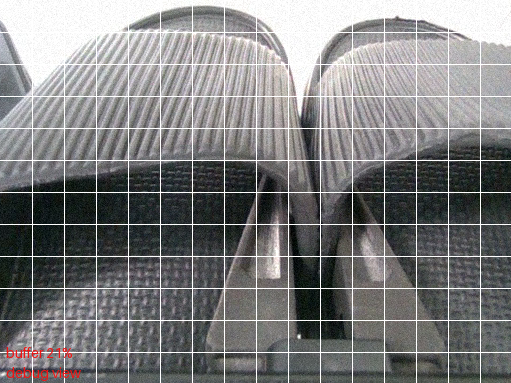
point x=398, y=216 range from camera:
0.106 m.
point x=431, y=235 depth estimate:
0.101 m.
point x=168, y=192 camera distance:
0.103 m.
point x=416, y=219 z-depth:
0.106 m.
